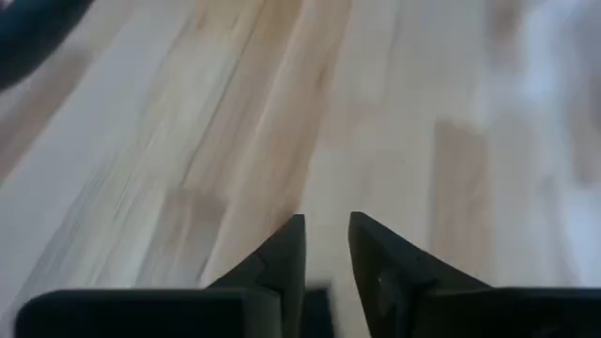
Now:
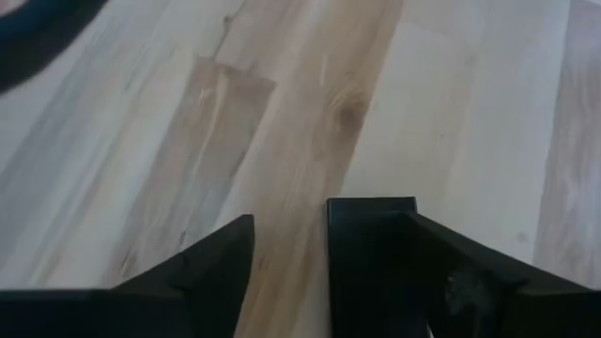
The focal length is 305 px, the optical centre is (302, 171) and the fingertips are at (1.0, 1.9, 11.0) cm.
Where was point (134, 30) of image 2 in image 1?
[121, 168]
